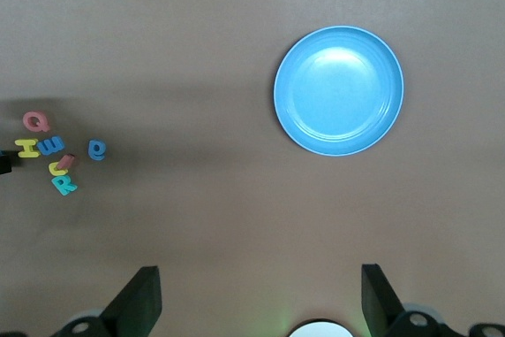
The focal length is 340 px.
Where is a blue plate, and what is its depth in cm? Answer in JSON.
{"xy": [338, 82], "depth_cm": 53.2}
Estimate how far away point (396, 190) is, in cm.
59.3
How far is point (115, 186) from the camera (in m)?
0.577
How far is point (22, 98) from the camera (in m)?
0.529
